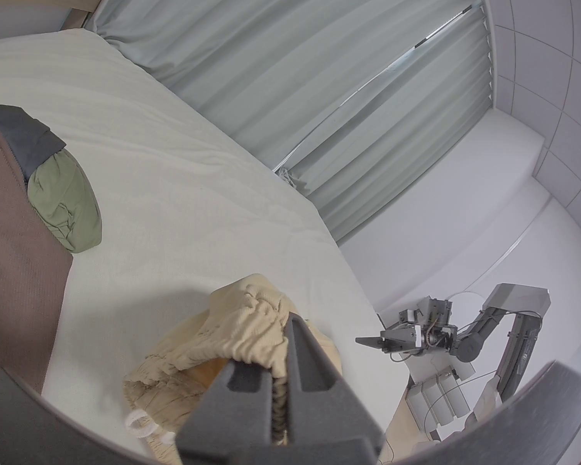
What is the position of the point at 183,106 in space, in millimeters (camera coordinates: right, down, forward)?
(-509, -596, 763)

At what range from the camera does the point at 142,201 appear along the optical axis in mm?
306

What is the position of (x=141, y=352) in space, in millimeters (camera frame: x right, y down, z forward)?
(-166, 143, 175)

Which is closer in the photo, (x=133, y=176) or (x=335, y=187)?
(x=133, y=176)

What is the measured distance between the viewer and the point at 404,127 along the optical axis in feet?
4.686

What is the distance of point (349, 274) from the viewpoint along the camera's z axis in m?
1.207

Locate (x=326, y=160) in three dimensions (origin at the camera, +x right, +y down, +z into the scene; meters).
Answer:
(0.277, -0.540, 1.441)

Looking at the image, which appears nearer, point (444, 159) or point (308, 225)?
point (308, 225)

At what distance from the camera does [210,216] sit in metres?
0.458

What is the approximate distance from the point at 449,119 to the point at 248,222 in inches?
86.40

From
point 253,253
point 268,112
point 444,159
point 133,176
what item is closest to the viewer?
point 133,176

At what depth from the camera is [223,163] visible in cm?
72.3

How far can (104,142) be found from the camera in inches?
10.82

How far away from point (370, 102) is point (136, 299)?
1599 millimetres

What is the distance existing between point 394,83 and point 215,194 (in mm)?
1477

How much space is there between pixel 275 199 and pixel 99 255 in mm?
820

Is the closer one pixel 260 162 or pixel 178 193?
pixel 178 193

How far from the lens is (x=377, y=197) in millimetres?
1962

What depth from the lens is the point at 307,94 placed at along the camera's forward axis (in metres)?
1.036

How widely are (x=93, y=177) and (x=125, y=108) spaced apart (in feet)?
1.047

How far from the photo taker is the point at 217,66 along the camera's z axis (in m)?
0.773

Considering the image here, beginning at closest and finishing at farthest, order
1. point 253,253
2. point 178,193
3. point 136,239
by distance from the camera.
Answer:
1. point 136,239
2. point 178,193
3. point 253,253

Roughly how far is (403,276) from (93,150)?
2.539m
